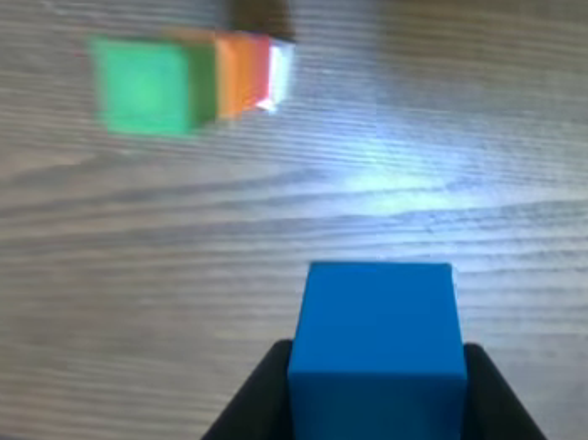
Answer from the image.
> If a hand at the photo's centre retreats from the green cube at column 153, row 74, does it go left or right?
Right
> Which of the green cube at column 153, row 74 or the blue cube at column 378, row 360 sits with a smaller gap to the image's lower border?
The blue cube
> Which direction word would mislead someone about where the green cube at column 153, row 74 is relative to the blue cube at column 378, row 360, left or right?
Right
